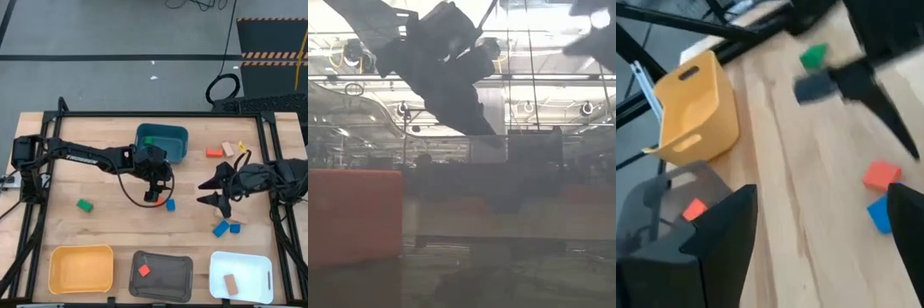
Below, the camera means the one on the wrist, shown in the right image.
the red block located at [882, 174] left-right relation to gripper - right
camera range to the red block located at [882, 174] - 0.32 meters
